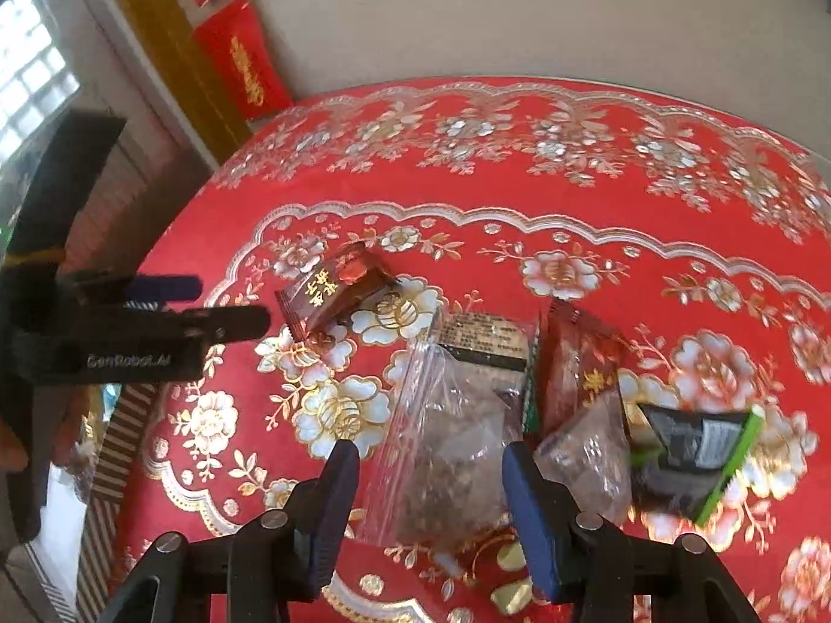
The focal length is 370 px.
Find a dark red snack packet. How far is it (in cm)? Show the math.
Location: (351, 275)
Endpoints: (285, 319), (380, 258)
Apparent span = sqrt((380 - 285)**2 + (319 - 258)**2) = 113 px
Physical span ~ 7.6 cm
Distance from the camera = focal length * physical span / apparent span = 370 * 7.6 / 113 = 24.9 cm
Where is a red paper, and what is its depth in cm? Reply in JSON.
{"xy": [255, 81], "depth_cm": 46.8}
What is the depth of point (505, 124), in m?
0.315
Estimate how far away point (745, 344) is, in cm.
16.6
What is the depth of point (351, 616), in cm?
15.4
